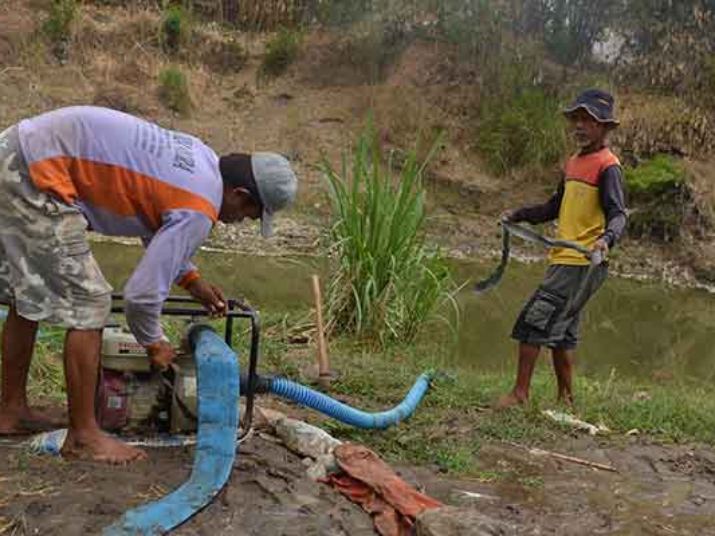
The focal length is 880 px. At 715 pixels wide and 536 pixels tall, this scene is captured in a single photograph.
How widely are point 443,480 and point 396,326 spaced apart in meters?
2.68

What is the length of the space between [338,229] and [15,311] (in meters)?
3.21

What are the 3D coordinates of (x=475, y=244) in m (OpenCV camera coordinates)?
(1.61, -0.32, 12.03)

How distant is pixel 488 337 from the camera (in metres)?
7.51

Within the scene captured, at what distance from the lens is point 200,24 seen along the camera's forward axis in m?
15.6

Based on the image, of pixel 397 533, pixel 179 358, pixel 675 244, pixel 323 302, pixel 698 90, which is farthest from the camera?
pixel 698 90

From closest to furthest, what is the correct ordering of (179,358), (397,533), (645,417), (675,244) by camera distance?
(397,533) < (179,358) < (645,417) < (675,244)

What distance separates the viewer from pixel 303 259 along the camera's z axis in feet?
31.9

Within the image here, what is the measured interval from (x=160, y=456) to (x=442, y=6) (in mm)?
13258

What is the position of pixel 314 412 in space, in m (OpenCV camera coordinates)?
(-0.20, 0.68, 4.18)

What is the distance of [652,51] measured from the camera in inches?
605

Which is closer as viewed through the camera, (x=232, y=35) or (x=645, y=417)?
(x=645, y=417)

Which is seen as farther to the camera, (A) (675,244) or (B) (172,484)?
(A) (675,244)

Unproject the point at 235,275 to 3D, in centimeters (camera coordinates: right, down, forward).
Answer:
(-122, 7, 882)

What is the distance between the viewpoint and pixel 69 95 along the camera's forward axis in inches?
521

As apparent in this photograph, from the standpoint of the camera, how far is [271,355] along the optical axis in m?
5.35

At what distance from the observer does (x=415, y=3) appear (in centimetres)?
1543

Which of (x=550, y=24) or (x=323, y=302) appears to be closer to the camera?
(x=323, y=302)

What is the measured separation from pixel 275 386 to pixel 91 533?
0.94m

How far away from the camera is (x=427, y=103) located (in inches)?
558

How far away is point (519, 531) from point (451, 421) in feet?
4.38

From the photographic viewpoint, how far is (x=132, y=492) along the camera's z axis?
2821 millimetres

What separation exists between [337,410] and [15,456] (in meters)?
1.20
